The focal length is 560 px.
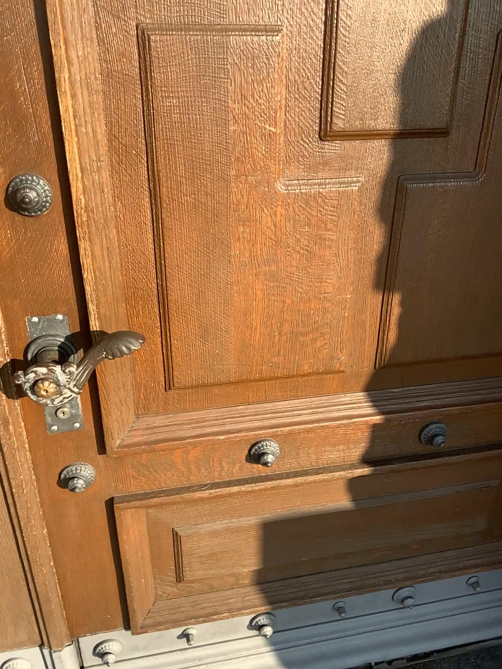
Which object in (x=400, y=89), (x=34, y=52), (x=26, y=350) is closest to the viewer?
(x=34, y=52)

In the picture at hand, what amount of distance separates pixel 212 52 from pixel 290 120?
154 millimetres

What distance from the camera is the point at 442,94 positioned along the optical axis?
0.87m

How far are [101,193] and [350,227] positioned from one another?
408mm

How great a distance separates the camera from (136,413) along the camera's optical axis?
3.39ft

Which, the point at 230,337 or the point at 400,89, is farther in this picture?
the point at 230,337

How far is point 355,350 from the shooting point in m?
1.06

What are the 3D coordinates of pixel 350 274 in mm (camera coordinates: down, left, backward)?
(-93, -177, -982)

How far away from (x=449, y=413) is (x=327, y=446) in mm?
266

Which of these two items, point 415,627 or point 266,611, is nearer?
point 266,611

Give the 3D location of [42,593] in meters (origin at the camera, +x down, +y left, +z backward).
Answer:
(0.54, 0.42, -1.12)

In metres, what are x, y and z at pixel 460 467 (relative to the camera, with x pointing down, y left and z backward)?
(0.32, -0.47, -1.25)

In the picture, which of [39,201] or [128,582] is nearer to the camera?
[39,201]

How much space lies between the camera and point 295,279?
3.16ft

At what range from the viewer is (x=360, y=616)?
4.51ft

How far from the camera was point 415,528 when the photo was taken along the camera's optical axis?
4.26ft

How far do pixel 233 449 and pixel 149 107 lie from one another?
64cm

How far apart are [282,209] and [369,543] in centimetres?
83

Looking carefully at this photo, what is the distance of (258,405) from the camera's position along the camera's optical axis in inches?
42.0

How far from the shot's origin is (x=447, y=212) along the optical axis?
0.97m

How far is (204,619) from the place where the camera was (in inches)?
49.6

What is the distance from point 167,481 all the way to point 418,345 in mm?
558

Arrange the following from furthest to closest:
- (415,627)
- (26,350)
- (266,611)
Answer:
1. (415,627)
2. (266,611)
3. (26,350)
